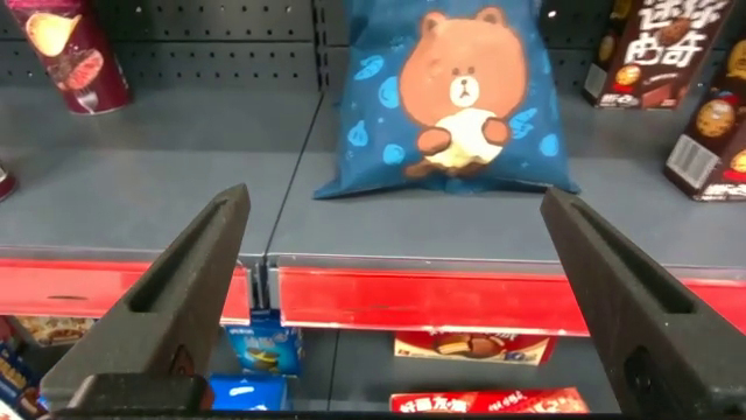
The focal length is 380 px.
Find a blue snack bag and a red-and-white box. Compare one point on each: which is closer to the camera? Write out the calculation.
Blue snack bag: at (449, 112), depth ≈ 22.7 cm
Red-and-white box: at (550, 401), depth ≈ 46.1 cm
Comparison: 22.7 < 46.1
Closer to the camera: blue snack bag
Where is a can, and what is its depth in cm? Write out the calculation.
Pixel: (58, 22)
Opposite edges: (44, 65), (102, 30)
Size in pixels = √((102 − 44)² + (65 − 30)²) = 68 px
Real size ≈ 6.7 cm
Distance from the camera = focal length × real size ÷ size in pixels = 380 × 6.7 ÷ 68 = 37.4 cm
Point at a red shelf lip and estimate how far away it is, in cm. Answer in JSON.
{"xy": [332, 298], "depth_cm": 24.3}
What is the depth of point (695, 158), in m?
0.275
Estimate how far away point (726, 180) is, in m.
0.265
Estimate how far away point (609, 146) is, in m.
0.344
